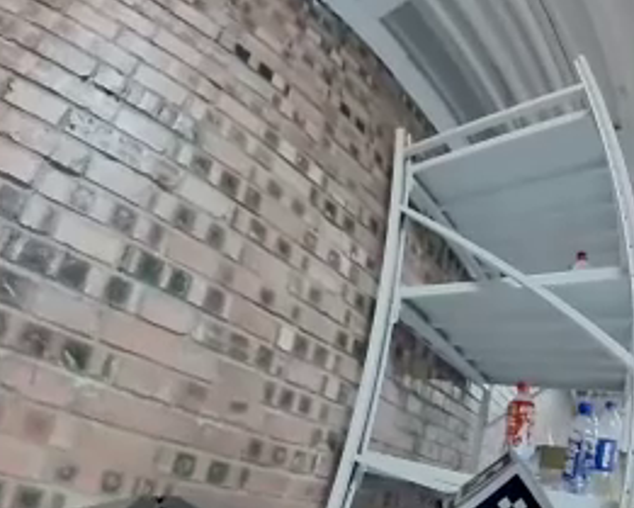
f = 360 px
The real-world distance between the spot at (402, 356) and the spot at (460, 215) is approximately 54.1cm.
From the lens, the spot at (212, 198) is about 70.2cm away.
The actual distance between the spot at (139, 334) and the spot at (122, 132) is close to 36.4cm.
The spot at (139, 334) sits 53.5cm from the camera.
In this photo, of the spot at (302, 436) and the spot at (122, 132), the more distant one is the spot at (302, 436).
The picture puts the spot at (402, 356) at a depth of 114.6cm.
